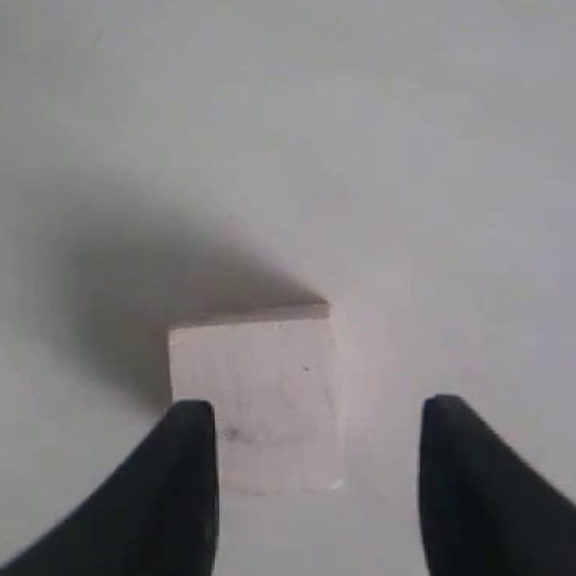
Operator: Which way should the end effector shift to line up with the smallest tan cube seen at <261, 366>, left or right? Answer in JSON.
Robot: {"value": "left"}
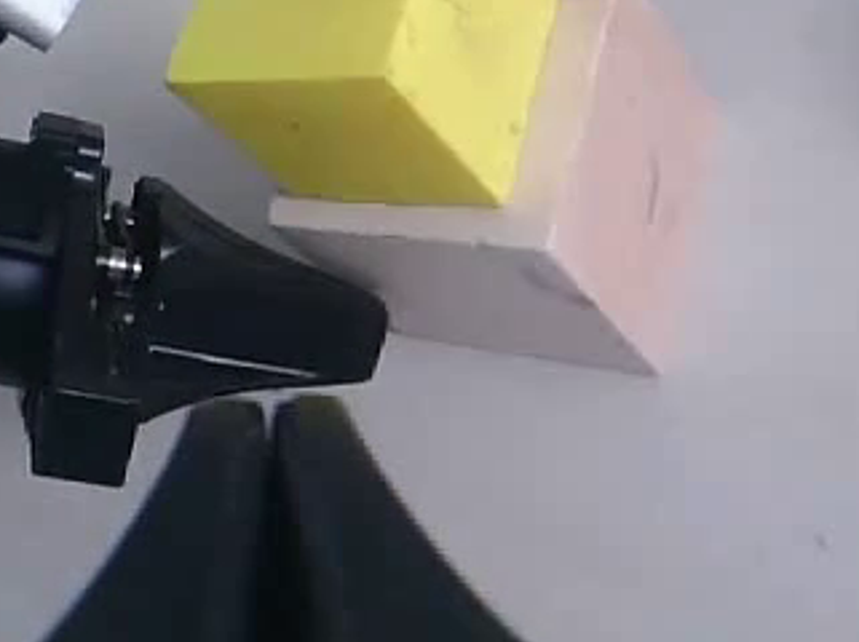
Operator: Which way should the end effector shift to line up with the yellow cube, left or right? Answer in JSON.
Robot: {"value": "right"}
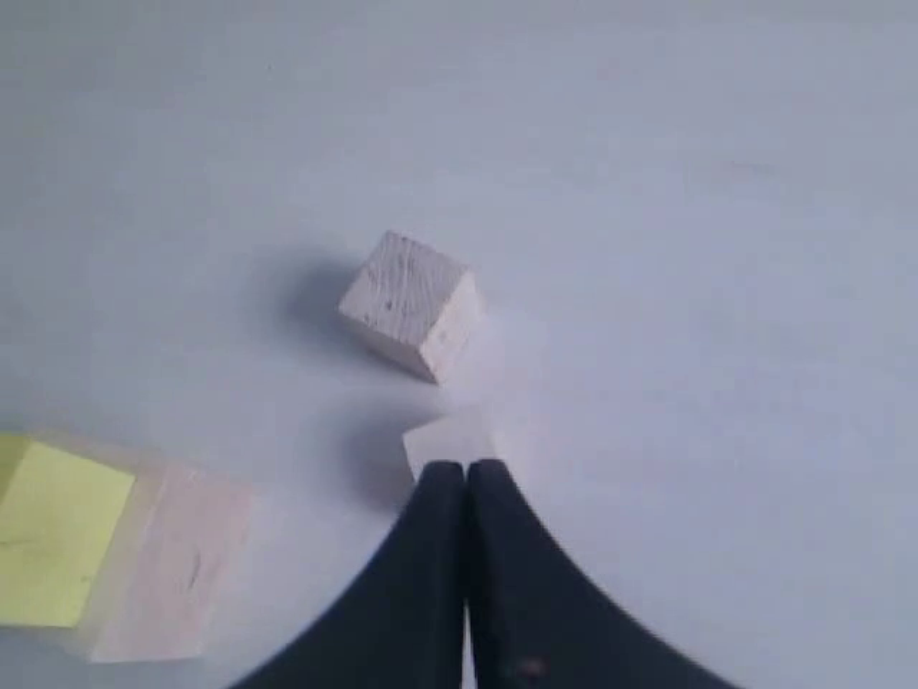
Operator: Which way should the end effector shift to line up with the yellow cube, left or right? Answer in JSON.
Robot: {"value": "left"}
